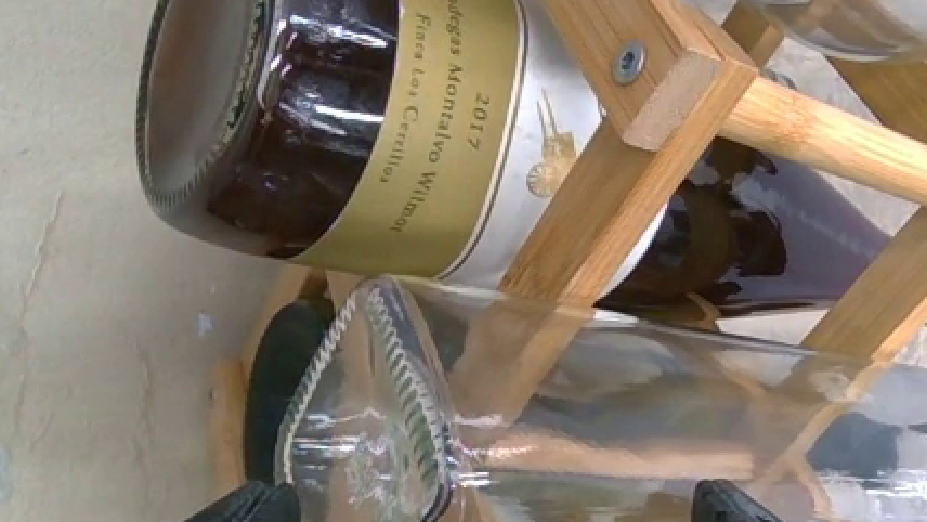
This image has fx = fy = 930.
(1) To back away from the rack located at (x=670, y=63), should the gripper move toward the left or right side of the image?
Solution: left
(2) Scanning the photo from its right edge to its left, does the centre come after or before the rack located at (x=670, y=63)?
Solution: after
